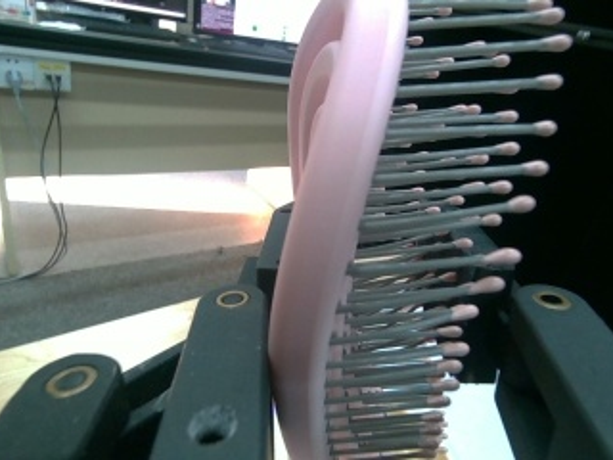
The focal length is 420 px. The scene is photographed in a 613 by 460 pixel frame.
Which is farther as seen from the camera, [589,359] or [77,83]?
[77,83]

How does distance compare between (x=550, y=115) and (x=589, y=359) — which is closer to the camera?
(x=589, y=359)

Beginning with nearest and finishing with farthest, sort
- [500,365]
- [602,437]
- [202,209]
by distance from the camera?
[602,437] → [500,365] → [202,209]

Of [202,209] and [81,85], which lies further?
[202,209]

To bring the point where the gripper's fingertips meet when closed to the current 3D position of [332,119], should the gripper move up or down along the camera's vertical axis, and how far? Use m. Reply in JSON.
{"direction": "up", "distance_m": 0.017}

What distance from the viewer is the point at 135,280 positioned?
1450 mm

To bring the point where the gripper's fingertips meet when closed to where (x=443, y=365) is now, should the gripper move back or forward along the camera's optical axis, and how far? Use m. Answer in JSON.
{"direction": "back", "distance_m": 0.032}

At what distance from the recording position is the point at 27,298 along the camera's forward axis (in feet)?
4.26

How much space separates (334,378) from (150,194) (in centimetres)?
203.0

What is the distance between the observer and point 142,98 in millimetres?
1320

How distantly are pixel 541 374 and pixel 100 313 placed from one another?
1.42 meters

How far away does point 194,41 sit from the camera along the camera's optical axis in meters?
1.39

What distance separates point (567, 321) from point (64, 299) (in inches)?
58.74

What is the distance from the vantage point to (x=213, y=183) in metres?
2.18

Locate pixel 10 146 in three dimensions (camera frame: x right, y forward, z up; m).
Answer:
(-0.831, 1.197, 0.235)

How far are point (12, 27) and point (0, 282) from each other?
87.5cm

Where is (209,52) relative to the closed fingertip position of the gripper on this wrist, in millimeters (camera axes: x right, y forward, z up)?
(-243, 885, 424)

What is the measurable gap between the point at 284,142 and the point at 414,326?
1.66m

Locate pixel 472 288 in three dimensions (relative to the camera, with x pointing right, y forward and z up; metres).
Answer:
(0.032, 0.078, -0.011)

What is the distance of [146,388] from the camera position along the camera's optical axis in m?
0.07

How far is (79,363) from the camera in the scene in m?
0.06

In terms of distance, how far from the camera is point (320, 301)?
0.06 m

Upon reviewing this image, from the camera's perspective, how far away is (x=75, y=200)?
1771mm

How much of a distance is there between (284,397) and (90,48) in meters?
1.00

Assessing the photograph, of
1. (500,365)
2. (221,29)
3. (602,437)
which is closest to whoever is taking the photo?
(602,437)

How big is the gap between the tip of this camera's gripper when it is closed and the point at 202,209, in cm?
188.9

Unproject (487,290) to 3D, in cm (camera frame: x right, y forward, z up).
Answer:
(3.5, 7.8, -1.1)
